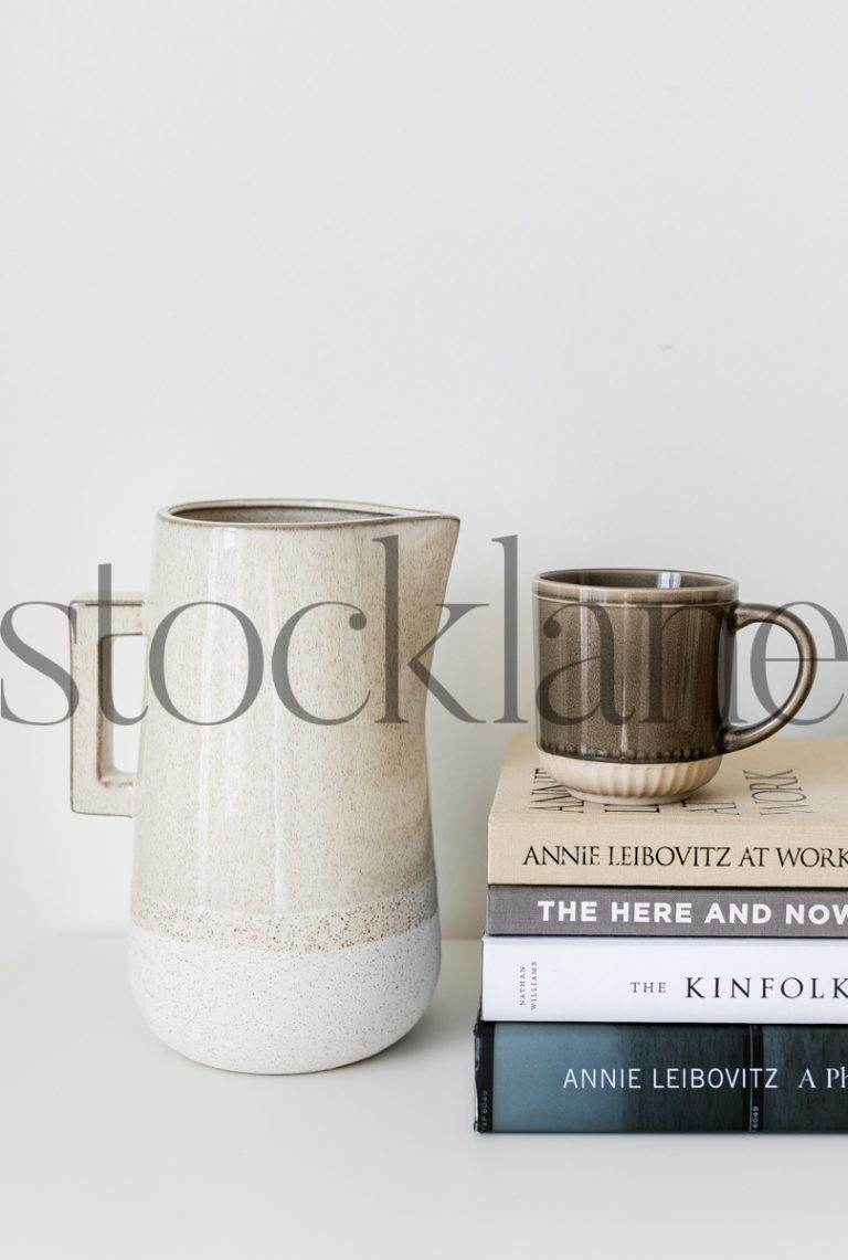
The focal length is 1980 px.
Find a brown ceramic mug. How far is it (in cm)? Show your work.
Location: (644, 679)
Edges: (538, 715), (805, 626)
Span in the image = √((805 − 538)² + (715 − 626)²) = 281 px
Physical span ≈ 11.1 cm
Depth = focal length × physical span / span in the image = 1980 × 11.1 / 281 = 78.2 cm
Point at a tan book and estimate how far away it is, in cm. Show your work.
Location: (686, 837)
Edges: (489, 837), (847, 814)
Span in the image = √((847 − 489)² + (837 − 814)²) = 359 px
Physical span ≈ 13.9 cm
Depth = focal length × physical span / span in the image = 1980 × 13.9 / 359 = 76.7 cm
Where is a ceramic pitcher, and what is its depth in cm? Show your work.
Location: (274, 777)
Edges: (274, 500), (274, 1070)
Span in the image = 1070 − 500 = 570 px
Physical span ≈ 22.5 cm
Depth = focal length × physical span / span in the image = 1980 × 22.5 / 570 = 78.2 cm
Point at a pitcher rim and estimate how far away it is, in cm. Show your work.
Location: (305, 503)
Edges: (157, 512), (458, 518)
Span in the image = √((458 − 157)² + (518 − 512)²) = 301 px
Physical span ≈ 12.8 cm
Depth = focal length × physical span / span in the image = 1980 × 12.8 / 301 = 84.2 cm
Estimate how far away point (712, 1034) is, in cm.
75.7
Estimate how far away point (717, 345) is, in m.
0.921
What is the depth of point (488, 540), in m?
0.935
